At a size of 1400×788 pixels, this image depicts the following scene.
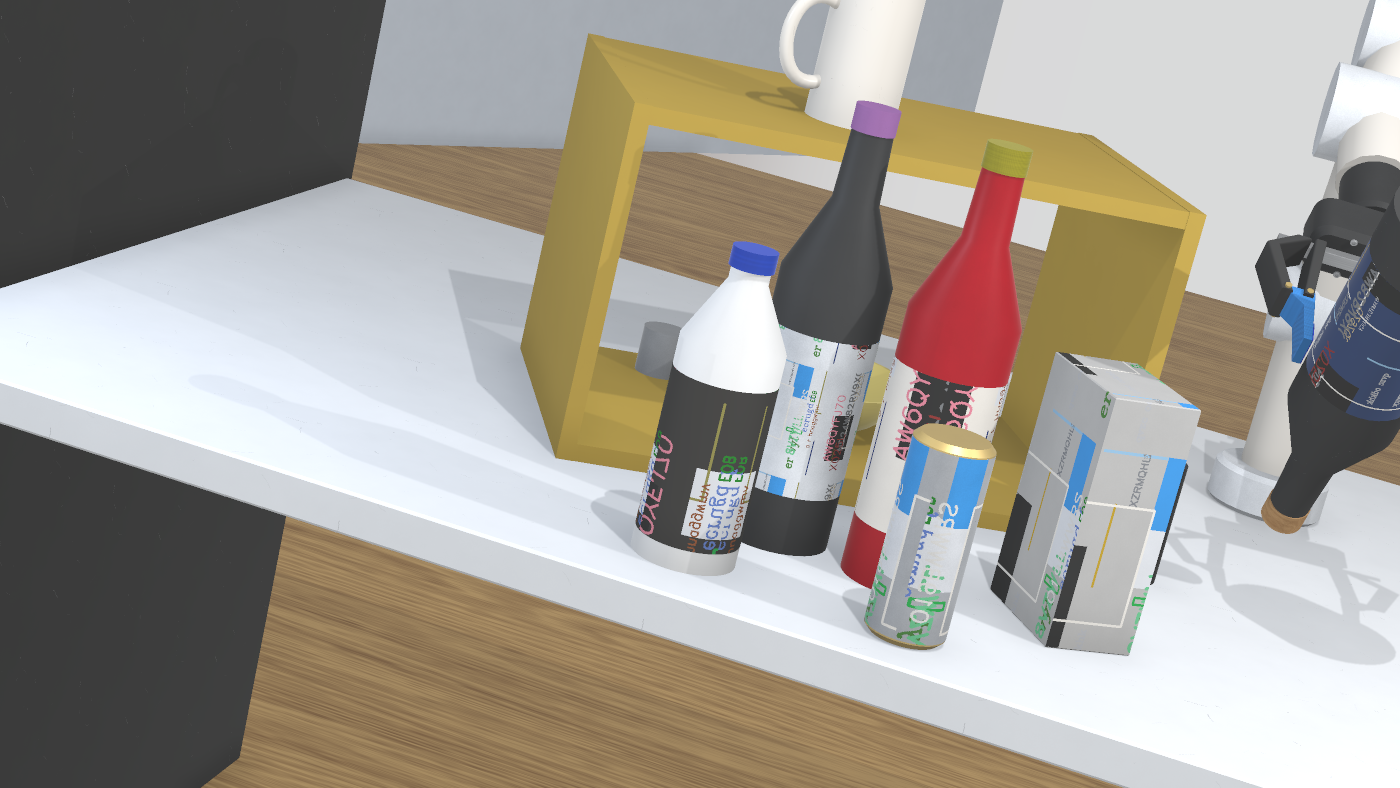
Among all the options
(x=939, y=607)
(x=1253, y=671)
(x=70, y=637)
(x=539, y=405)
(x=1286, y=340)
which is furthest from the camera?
(x=70, y=637)

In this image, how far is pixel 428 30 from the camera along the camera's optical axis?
18.643 feet

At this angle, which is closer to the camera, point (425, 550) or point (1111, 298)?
point (425, 550)

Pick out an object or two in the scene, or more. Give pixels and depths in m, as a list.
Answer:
- bottle [947, 350]: 1.620 m

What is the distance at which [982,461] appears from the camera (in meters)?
1.55

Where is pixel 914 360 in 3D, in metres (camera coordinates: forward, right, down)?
(1.634, 0.138, -0.022)

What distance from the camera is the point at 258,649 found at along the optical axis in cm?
260.5

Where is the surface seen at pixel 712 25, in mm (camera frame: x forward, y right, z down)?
(6338, 31, -919)

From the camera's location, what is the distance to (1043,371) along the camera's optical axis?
2034 millimetres

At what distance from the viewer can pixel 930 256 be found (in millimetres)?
5891

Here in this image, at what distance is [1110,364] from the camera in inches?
65.97

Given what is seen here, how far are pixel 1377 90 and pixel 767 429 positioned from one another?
21.56 inches

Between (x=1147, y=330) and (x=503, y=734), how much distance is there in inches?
48.12

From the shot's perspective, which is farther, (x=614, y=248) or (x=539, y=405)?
(x=539, y=405)

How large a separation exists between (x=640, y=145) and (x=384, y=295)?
1.427 ft

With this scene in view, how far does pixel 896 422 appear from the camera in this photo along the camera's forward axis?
64.82 inches

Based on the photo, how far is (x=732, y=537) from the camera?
5.328 ft

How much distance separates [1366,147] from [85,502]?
1064 mm
